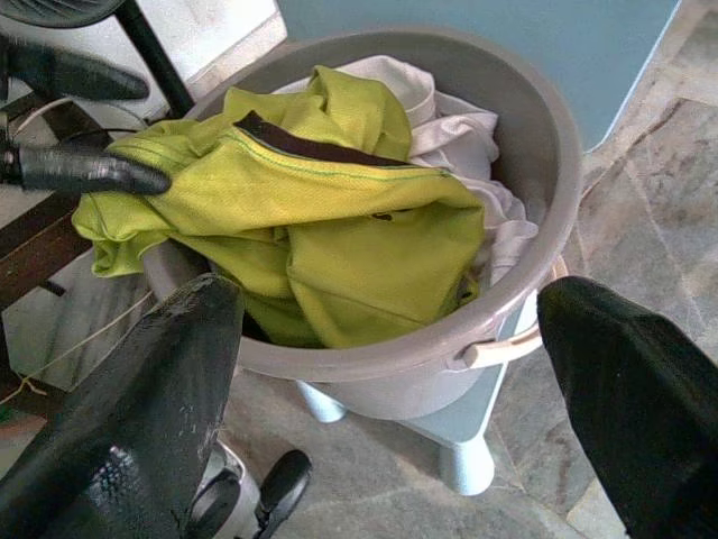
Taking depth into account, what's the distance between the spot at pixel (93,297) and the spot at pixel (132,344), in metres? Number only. 1.225
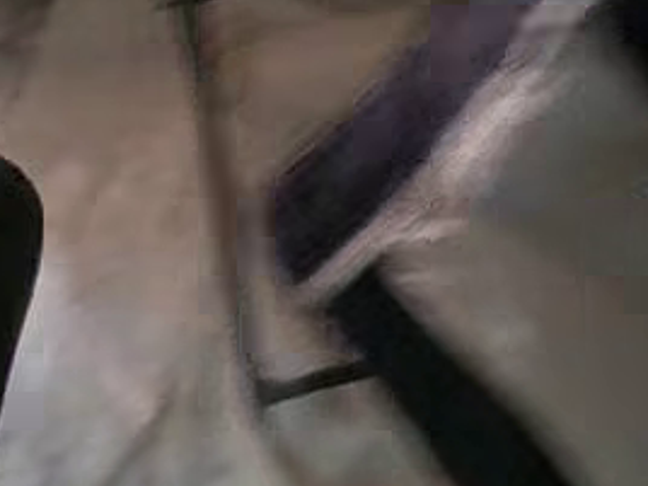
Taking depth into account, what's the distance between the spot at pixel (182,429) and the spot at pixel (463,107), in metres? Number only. 0.701
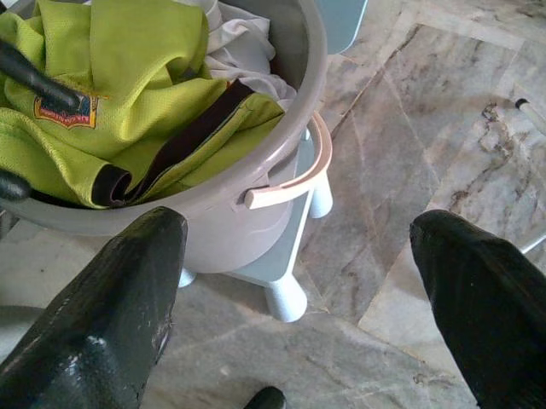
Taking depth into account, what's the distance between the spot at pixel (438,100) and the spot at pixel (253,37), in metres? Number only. 0.777
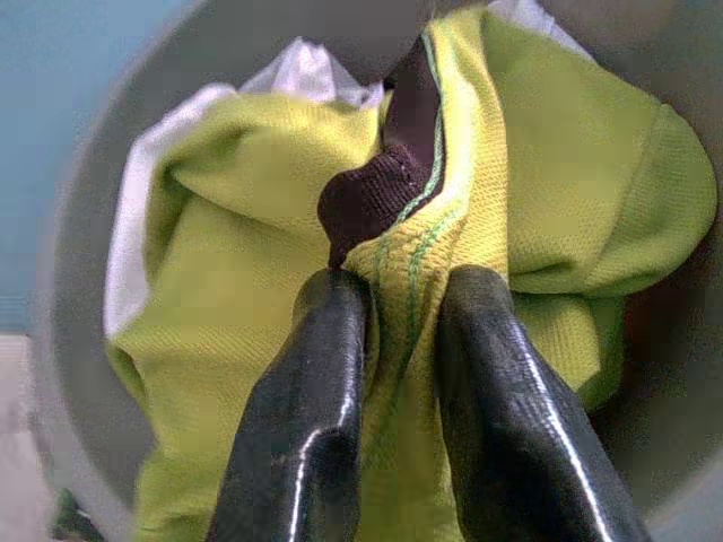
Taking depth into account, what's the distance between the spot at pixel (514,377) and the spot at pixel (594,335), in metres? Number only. 0.106
